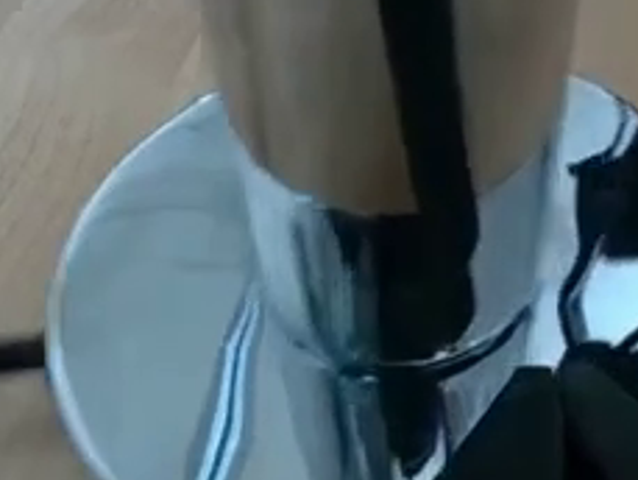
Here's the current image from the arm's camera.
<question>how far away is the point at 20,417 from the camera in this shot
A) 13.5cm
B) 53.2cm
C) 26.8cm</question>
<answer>A) 13.5cm</answer>
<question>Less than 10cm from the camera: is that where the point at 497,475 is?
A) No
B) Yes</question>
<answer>B) Yes</answer>
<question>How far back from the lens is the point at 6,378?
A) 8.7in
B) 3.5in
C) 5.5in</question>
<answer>C) 5.5in</answer>
